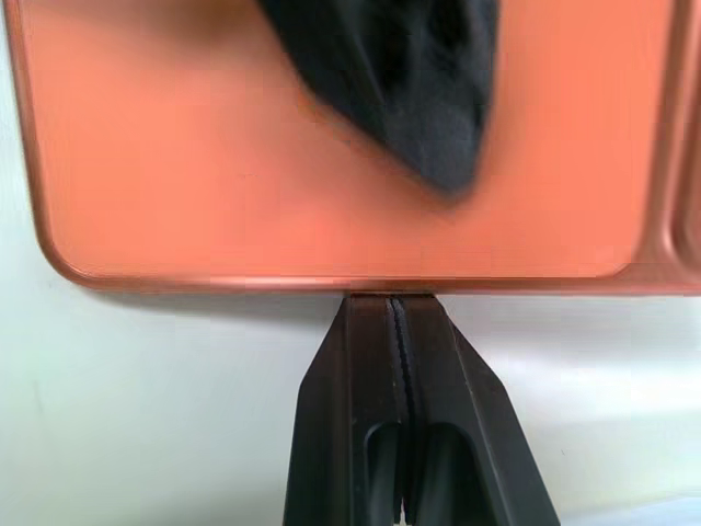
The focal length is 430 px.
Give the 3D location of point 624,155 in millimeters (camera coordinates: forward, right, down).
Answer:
(71, 47, -18)

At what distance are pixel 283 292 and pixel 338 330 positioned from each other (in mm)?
17

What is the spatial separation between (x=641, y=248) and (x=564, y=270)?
1.3 centimetres

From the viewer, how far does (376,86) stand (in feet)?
0.205

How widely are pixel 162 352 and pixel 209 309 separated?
0.014 m

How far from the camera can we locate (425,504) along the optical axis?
61 millimetres

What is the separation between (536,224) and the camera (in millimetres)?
74

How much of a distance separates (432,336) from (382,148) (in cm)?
3.1

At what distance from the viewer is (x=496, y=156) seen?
0.241 feet

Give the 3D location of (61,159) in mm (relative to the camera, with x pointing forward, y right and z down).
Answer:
(83, -55, -20)

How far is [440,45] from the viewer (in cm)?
6.4

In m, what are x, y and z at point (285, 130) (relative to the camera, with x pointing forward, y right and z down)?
(0.079, -0.011, -0.024)

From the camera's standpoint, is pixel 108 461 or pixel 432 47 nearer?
pixel 432 47

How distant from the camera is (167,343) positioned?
95 mm

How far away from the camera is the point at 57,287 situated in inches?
3.55

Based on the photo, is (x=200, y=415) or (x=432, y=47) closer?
(x=432, y=47)

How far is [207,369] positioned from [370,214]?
5.1 cm

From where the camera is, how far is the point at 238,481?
93 mm

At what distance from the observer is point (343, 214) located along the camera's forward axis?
8.0cm
